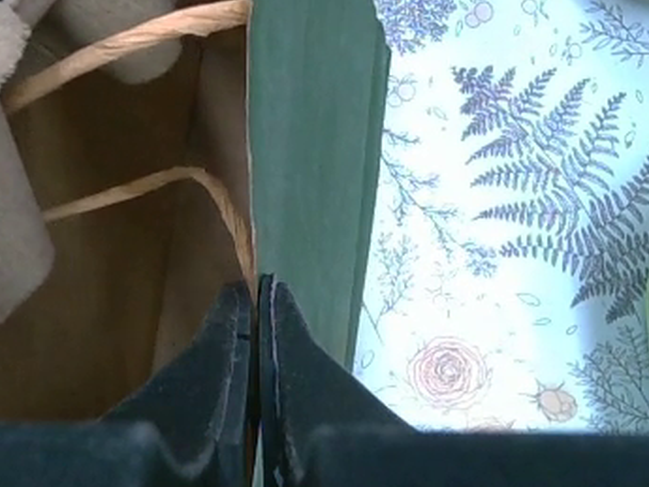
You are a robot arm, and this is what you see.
(1) Measure the straight-line distance from the surface at x=262, y=205 to the surface at x=313, y=145. I need it in millimetres.
Solution: around 43 mm
(2) Report the point-to-point distance between the surface at x=341, y=162 and the surface at x=290, y=19. I need it in millimetres.
Solution: around 60 mm
(3) What's the camera depth reading for the surface at x=505, y=211? I need it in millimetres.
Solution: around 402 mm
(4) Tell me which of the surface at x=341, y=162 and the surface at x=313, y=145 is more distant from the lens.
Solution: the surface at x=341, y=162
